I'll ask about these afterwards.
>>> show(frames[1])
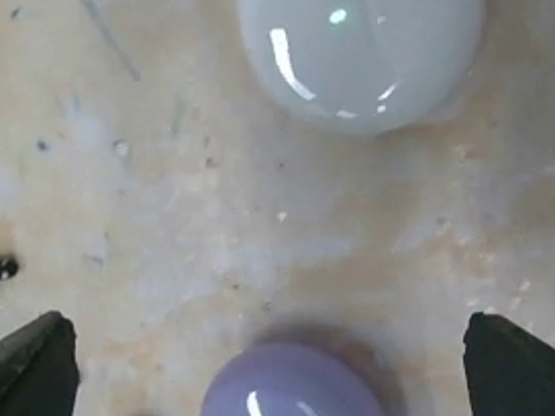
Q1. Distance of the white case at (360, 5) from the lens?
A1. approx. 15.0 centimetres

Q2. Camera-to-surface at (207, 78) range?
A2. approx. 19.2 centimetres

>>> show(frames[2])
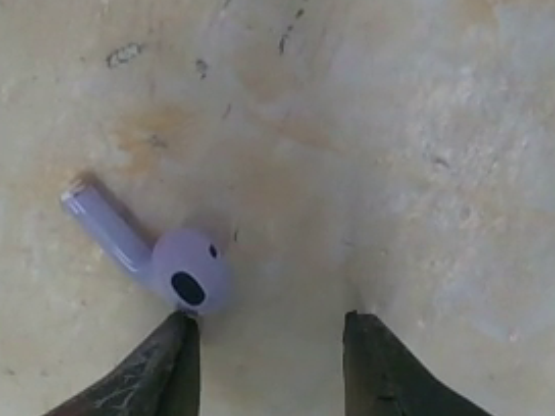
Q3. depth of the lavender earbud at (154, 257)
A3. approx. 14.3 centimetres

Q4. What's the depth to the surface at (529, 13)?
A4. approx. 13.4 centimetres

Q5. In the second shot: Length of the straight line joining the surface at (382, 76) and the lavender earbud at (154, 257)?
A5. approx. 5.1 centimetres

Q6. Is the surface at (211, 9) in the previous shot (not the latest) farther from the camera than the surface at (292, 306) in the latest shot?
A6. yes

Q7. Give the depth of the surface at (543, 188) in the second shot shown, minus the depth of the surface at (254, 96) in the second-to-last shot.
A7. -4.5 centimetres

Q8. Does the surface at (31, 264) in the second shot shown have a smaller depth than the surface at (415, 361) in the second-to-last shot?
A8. yes

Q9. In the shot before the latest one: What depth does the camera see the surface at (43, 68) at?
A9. approx. 21.1 centimetres

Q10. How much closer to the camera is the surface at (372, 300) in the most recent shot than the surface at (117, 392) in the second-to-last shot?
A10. 8.7 centimetres

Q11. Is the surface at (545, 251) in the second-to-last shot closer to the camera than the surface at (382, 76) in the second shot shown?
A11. no

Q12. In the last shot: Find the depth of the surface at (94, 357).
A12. approx. 15.3 centimetres

